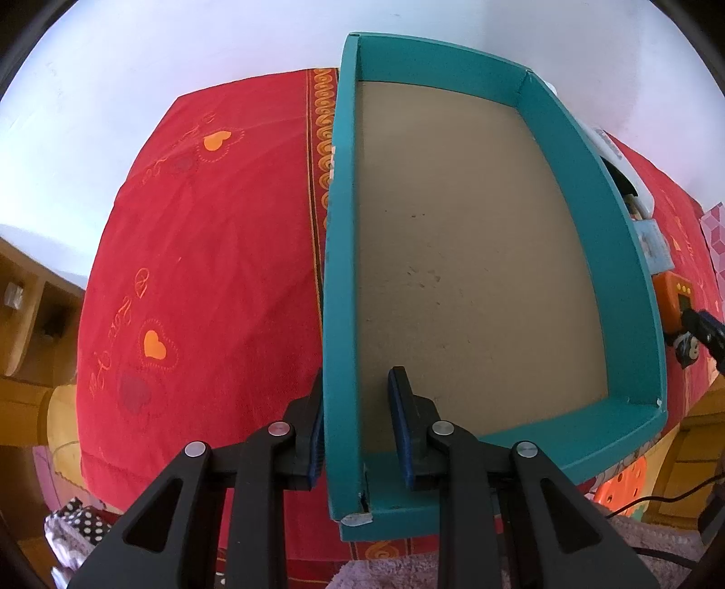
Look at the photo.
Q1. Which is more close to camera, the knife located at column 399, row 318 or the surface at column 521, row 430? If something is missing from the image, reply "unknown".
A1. unknown

